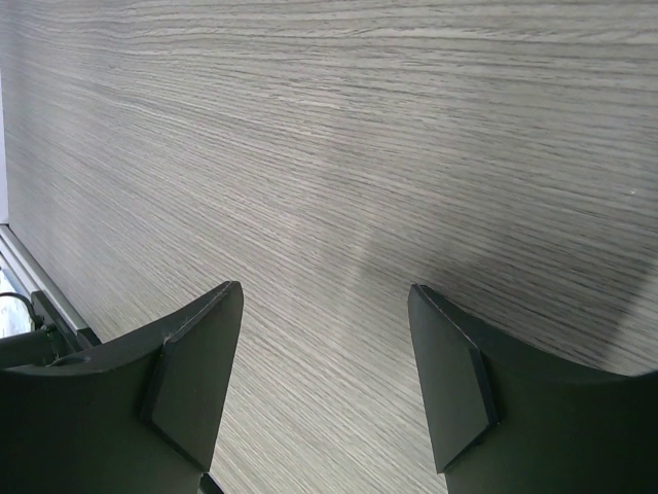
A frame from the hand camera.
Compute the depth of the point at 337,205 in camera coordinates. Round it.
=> 0.17 m
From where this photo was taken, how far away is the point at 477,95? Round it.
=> 0.13 m
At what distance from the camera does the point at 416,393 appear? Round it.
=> 0.16 m
